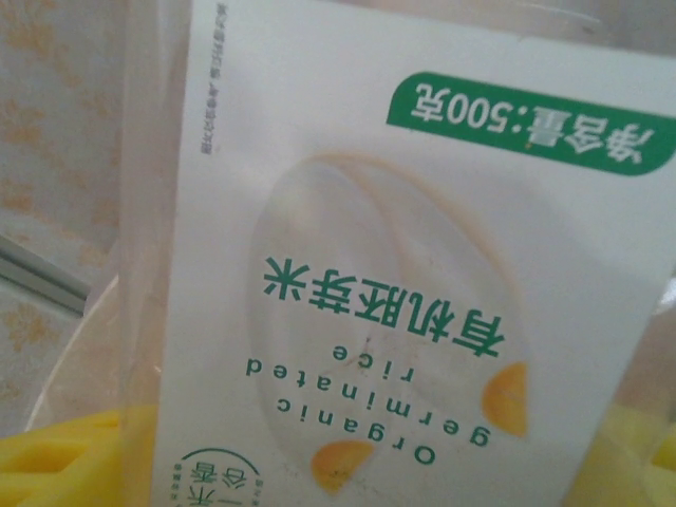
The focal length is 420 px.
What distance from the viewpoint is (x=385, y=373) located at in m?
0.061

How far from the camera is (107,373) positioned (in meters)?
0.183

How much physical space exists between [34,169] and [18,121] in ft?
0.176

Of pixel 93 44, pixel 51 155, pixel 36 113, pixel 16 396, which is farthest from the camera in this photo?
pixel 16 396

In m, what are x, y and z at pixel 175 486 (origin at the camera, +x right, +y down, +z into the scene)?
(-0.026, 0.039, 0.069)

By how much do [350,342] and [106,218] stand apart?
1.411 ft

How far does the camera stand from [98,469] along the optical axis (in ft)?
0.202

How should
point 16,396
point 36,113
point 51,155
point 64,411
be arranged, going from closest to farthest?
point 64,411 < point 36,113 < point 51,155 < point 16,396

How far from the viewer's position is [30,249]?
454 millimetres

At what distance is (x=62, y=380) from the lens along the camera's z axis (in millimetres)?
169

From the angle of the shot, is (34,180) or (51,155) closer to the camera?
(51,155)

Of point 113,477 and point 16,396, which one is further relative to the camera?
point 16,396

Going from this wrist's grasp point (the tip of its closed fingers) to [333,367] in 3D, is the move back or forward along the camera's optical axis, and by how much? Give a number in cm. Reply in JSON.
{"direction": "back", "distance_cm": 3.2}

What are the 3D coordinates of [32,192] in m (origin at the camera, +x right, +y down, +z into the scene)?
(-0.277, -0.057, 0.379)

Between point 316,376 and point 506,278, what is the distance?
1.20 inches

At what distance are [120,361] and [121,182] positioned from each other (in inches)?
9.58

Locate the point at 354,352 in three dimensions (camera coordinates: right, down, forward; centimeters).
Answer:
(0.3, 1.4, 6.1)

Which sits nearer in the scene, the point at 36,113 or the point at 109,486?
the point at 109,486

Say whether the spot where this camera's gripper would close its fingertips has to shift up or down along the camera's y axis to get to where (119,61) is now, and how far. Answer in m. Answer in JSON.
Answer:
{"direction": "up", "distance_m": 0.165}

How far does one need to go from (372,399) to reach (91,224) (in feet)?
1.469

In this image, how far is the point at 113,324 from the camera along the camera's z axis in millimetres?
184

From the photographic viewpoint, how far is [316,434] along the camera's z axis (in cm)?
6.3

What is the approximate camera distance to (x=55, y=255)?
0.467 m

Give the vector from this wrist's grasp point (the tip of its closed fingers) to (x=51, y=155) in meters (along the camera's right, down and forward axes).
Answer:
(-0.237, -0.117, 0.250)

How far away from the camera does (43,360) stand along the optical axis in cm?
47.8

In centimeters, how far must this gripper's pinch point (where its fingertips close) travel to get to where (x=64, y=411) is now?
13.7

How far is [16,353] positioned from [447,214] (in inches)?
21.44
